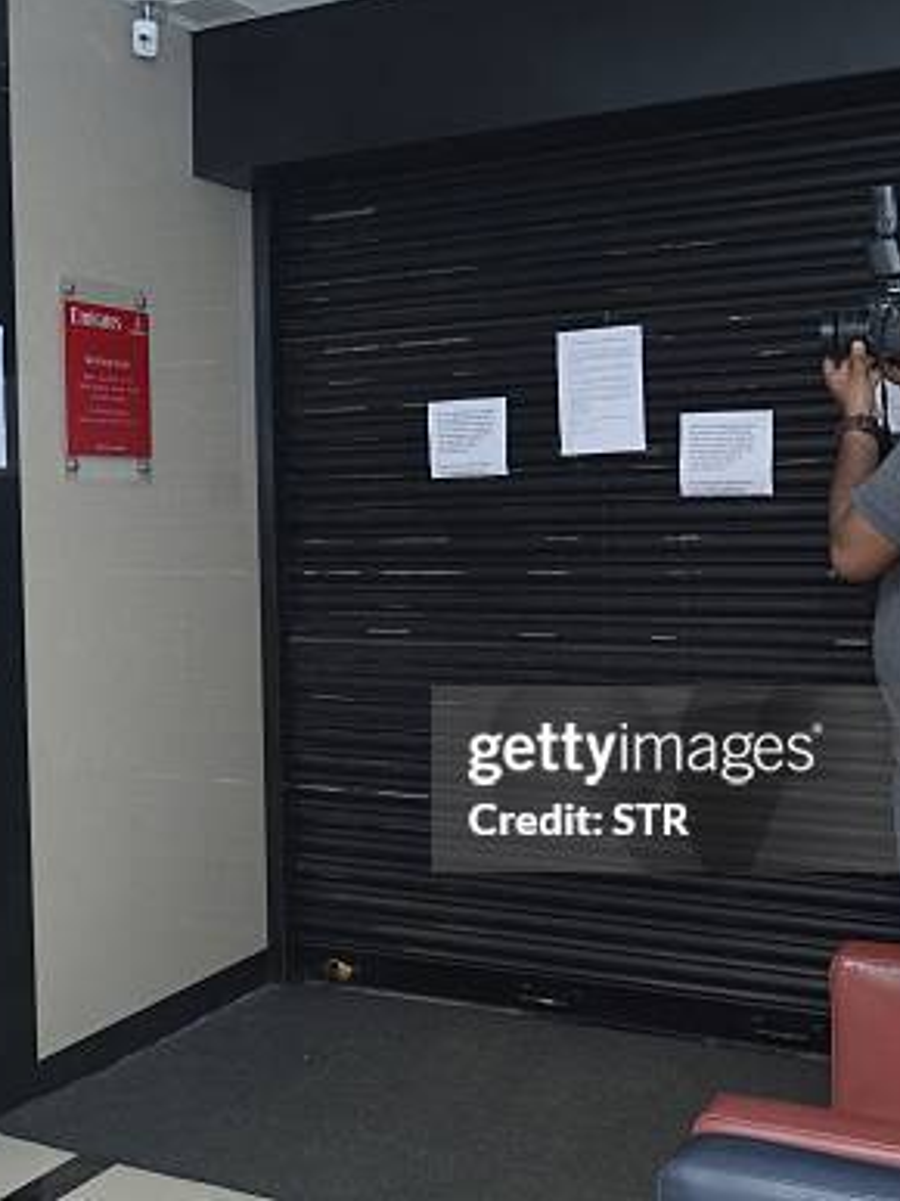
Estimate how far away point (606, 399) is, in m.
3.793
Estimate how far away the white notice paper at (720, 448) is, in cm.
366.2
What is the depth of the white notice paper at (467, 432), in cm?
396.5
